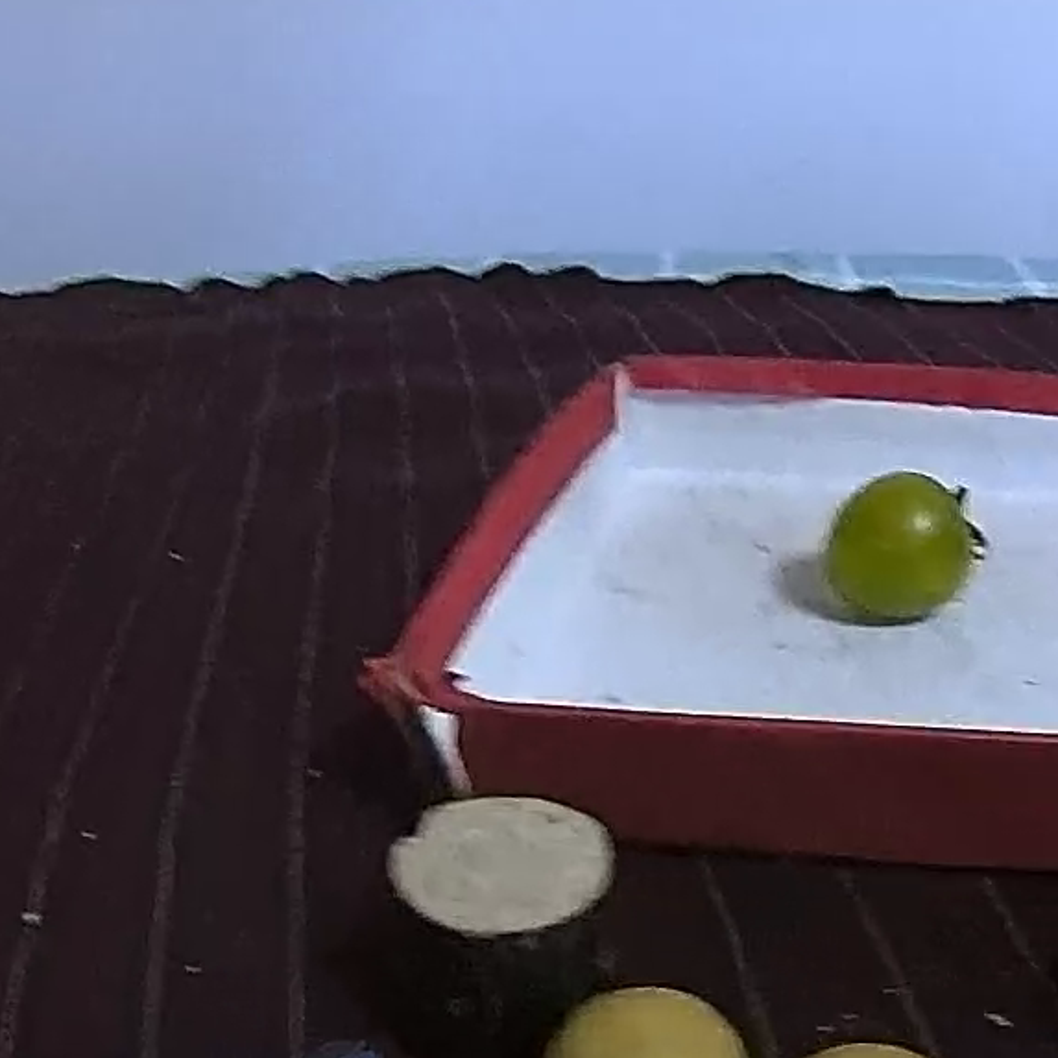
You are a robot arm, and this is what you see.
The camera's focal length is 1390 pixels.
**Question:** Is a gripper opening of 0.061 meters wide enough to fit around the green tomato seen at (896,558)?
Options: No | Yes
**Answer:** Yes

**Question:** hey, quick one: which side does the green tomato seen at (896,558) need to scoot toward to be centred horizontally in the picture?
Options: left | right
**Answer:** left

